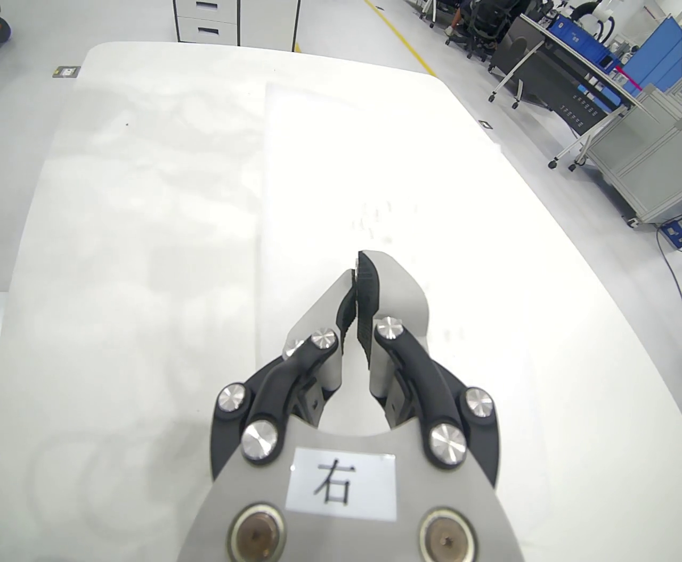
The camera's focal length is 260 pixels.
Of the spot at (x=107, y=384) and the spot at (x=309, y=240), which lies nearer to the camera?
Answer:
The spot at (x=107, y=384)
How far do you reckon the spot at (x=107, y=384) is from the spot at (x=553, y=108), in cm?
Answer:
334.4 centimeters
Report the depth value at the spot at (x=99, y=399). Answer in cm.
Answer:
14.2 centimeters
